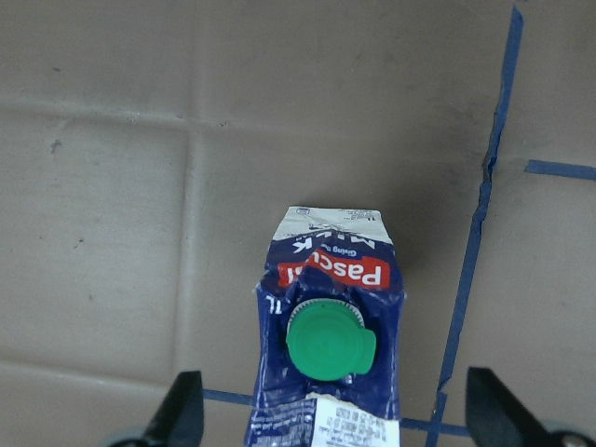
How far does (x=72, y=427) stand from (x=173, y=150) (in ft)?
0.94

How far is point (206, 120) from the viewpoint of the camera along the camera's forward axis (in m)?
0.34

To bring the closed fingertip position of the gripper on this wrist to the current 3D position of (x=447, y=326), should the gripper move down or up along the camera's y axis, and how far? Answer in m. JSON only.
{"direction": "down", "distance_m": 0.028}

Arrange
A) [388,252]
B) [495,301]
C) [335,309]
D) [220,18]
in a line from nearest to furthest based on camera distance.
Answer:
[335,309] < [388,252] < [220,18] < [495,301]

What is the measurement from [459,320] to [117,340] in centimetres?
30.1

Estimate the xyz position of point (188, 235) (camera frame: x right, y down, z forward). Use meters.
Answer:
(-0.094, 0.009, 0.366)

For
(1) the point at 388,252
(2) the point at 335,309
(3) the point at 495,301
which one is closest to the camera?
(2) the point at 335,309

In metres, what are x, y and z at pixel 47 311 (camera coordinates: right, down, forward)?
(-0.228, 0.078, 0.390)

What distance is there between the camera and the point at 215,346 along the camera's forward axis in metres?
0.39

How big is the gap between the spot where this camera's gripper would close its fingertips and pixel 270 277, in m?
0.05

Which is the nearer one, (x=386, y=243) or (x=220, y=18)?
(x=386, y=243)

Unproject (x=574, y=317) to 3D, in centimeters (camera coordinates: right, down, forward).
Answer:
(22.7, 7.6, 35.6)

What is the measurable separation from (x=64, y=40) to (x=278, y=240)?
0.25 m

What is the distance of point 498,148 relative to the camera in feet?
1.09

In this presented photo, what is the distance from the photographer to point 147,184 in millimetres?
359

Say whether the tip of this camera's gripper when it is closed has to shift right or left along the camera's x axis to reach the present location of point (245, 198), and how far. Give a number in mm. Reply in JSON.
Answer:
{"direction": "left", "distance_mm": 57}

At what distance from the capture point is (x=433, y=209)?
34.6 centimetres

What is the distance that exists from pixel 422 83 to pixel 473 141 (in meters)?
0.06

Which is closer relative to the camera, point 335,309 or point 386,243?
point 335,309

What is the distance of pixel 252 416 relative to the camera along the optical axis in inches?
6.99

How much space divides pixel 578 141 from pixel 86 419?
0.49m

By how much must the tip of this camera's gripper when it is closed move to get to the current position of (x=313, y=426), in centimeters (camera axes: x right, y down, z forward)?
(-0.6, 2.8, 2.4)

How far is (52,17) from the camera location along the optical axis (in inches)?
13.25

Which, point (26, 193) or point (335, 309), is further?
point (26, 193)

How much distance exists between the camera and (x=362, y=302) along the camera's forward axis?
17.8 cm

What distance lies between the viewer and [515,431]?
0.11 metres

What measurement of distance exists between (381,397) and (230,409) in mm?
265
